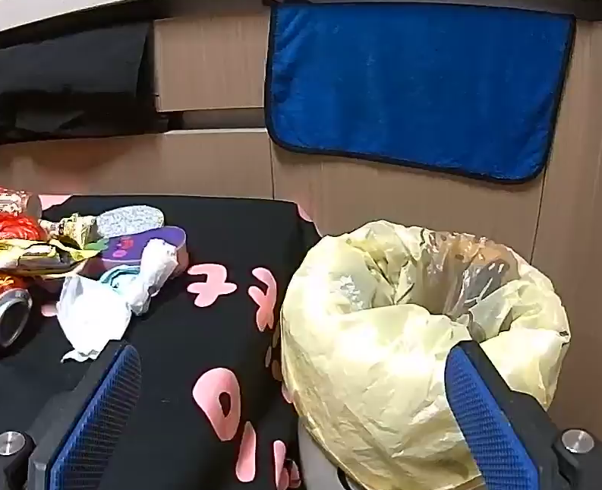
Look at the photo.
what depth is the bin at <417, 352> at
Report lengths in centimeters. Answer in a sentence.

The camera is 31.3cm from the bin at <417, 352>.

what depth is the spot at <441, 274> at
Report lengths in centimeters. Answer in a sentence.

The camera is 45.8cm from the spot at <441, 274>.

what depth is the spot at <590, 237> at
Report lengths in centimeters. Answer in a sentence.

The camera is 50.5cm from the spot at <590, 237>.

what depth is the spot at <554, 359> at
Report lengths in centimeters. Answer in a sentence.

The camera is 30.8cm from the spot at <554, 359>.

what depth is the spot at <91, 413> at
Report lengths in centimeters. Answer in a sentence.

The camera is 8.4cm from the spot at <91, 413>.

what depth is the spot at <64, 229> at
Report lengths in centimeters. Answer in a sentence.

The camera is 47.5cm from the spot at <64, 229>.

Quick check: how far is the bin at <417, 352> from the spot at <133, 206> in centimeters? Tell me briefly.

About 42.8cm apart.

